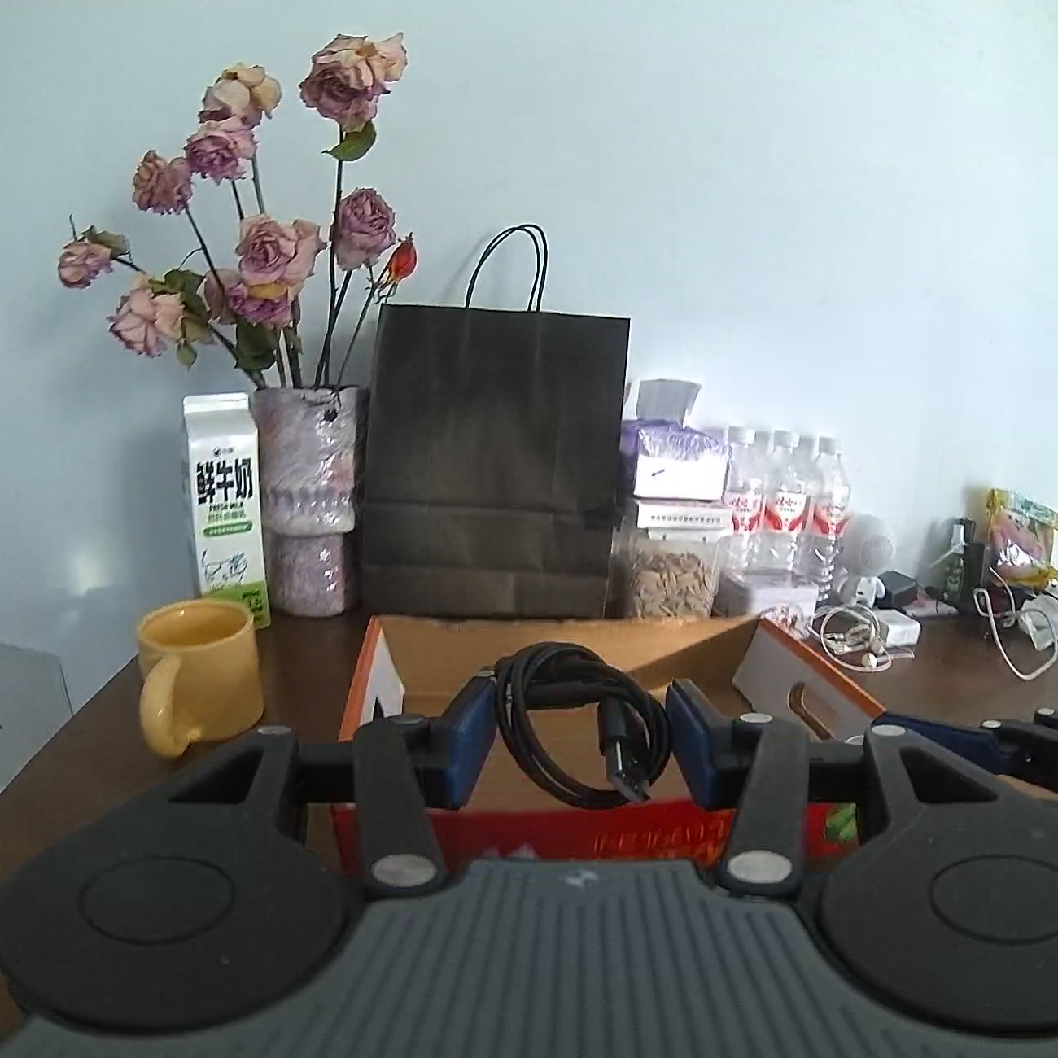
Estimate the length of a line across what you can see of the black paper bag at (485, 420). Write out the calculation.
Physical size ≈ 24.8 cm
Edges: (368, 411), (618, 432)
Apparent size = √((618 − 368)² + (432 − 411)²) = 251 px
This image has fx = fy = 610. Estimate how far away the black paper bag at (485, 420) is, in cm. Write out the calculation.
Distance = focal length × physical size ÷ apparent size = 610 × 24.8 ÷ 251 = 60.3 cm
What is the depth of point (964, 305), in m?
0.729
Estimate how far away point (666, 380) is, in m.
0.628
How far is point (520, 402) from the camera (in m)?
0.585
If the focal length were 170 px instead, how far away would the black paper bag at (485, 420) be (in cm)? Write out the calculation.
Distance = focal length × physical size ÷ apparent size = 170 × 24.8 ÷ 251 = 16.8 cm
